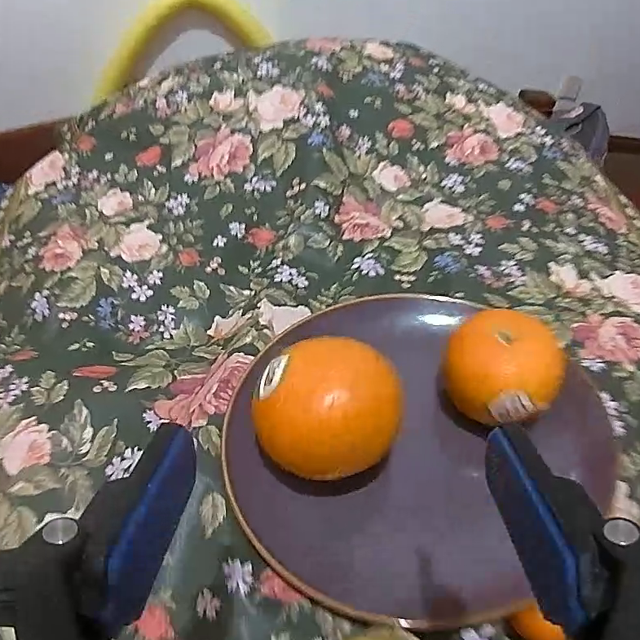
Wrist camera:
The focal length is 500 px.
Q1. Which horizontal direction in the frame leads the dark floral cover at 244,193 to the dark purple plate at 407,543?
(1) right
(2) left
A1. (1) right

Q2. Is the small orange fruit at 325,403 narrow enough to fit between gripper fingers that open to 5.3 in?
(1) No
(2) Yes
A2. (2) Yes

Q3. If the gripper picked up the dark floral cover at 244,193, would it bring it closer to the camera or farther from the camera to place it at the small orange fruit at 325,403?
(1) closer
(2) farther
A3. (1) closer

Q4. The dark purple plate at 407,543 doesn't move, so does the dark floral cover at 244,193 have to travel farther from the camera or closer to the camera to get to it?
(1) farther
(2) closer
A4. (2) closer

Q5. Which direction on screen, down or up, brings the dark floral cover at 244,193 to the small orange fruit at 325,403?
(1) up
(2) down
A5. (2) down

